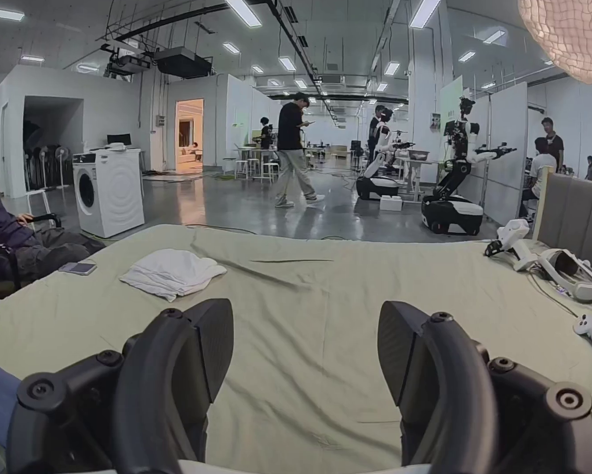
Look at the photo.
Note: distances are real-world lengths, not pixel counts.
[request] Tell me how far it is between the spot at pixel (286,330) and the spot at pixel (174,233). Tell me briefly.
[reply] Roughly 0.76 metres.
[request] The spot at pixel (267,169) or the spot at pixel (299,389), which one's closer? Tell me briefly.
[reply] Going with the spot at pixel (299,389).
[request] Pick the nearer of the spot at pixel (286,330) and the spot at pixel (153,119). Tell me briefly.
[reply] The spot at pixel (286,330) is closer.
